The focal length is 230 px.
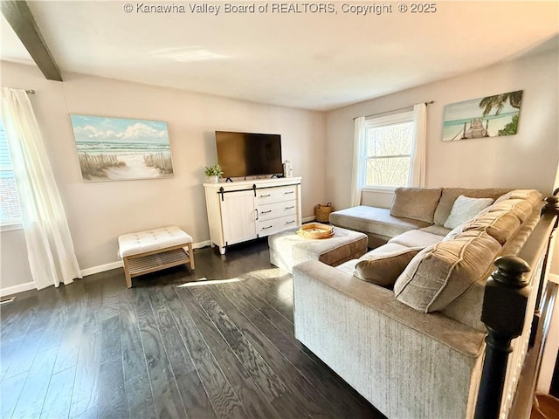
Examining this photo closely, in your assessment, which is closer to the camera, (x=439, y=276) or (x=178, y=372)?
(x=439, y=276)

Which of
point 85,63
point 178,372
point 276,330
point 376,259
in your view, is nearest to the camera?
point 376,259

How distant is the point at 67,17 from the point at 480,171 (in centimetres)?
439

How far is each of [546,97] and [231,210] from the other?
3.81 metres

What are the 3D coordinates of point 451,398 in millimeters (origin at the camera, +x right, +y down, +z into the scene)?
(614, 677, 823)

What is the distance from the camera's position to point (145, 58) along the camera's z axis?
88.0 inches

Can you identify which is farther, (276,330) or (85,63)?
(85,63)

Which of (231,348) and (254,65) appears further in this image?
(254,65)

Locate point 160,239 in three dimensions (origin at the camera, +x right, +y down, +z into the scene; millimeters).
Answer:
(-1387, 350, 2676)

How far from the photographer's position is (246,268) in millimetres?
2850

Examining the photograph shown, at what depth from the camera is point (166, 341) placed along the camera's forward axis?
1.70 m

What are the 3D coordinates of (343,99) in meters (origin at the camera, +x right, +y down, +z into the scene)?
(1.11, -1.89, 3.97)

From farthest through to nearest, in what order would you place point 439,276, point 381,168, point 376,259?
point 381,168
point 376,259
point 439,276

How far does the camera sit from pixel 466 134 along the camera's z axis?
9.87ft

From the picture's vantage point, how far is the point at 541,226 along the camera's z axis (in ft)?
4.84

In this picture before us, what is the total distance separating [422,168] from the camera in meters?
3.44

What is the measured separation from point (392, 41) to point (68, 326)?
3.73m

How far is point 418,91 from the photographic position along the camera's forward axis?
11.1ft

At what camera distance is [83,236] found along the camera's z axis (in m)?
2.77

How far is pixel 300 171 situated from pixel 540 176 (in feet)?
10.8

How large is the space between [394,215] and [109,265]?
3869 millimetres

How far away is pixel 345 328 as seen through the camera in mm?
1181

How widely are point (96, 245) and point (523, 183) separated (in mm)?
5142
